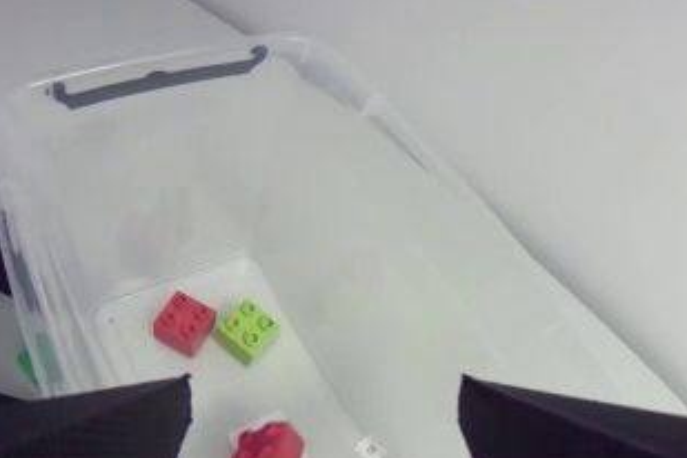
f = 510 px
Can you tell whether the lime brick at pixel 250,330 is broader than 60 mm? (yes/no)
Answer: No
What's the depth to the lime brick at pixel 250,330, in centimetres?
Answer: 32.7 cm
